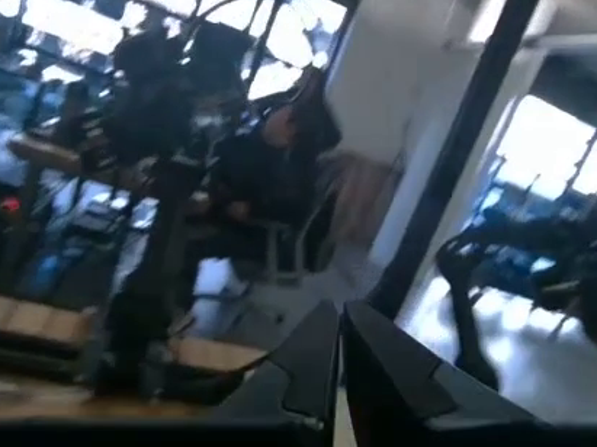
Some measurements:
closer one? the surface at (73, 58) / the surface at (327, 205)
surface at (327, 205)

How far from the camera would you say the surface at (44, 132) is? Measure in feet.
6.2

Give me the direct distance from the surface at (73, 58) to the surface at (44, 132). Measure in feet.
7.7

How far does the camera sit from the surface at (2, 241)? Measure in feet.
7.4

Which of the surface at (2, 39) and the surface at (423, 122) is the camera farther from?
surface at (423, 122)

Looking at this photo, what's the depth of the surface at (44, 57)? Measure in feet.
12.4

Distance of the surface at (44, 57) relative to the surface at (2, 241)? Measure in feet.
7.2

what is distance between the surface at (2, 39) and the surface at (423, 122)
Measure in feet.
12.3

